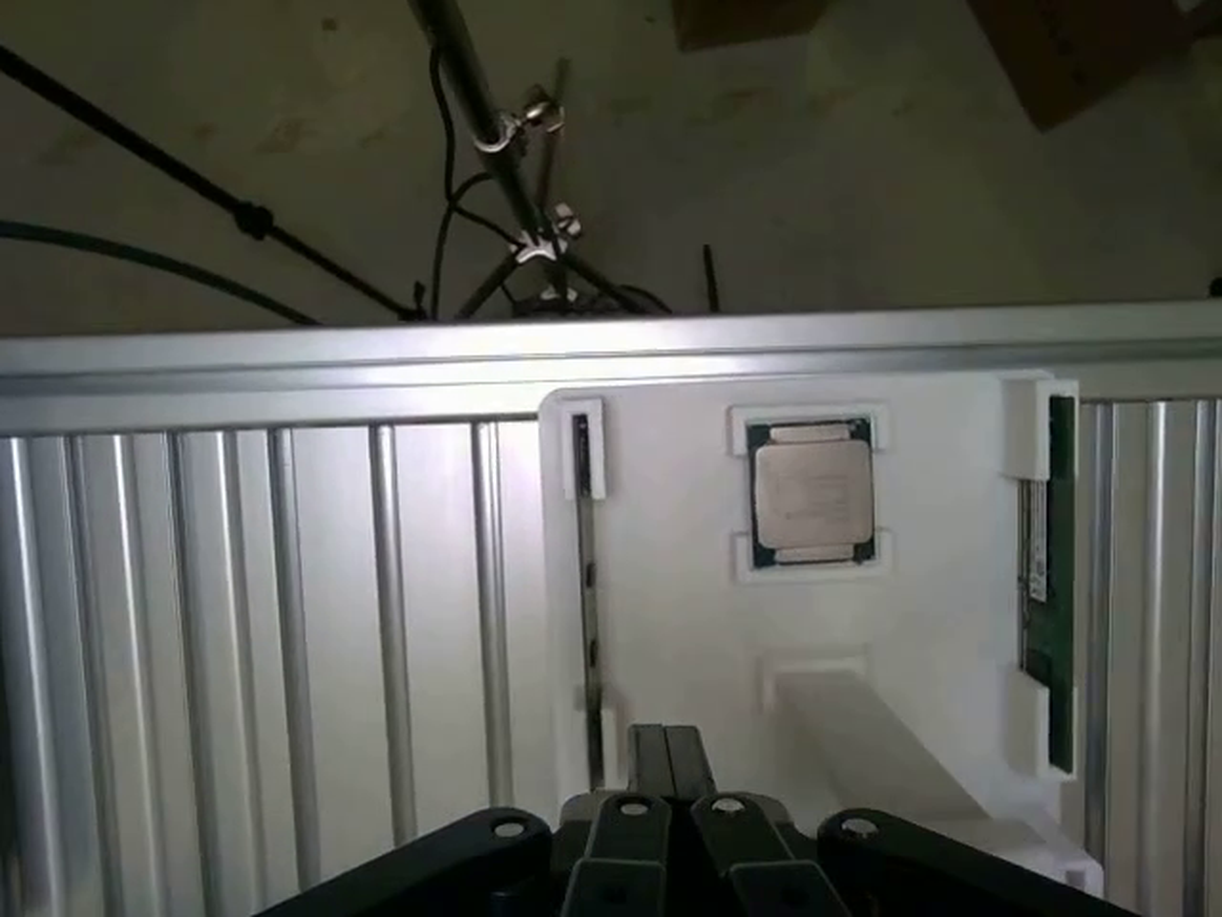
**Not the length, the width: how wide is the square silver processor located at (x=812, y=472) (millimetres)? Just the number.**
42

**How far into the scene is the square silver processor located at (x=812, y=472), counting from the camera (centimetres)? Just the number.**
26.7

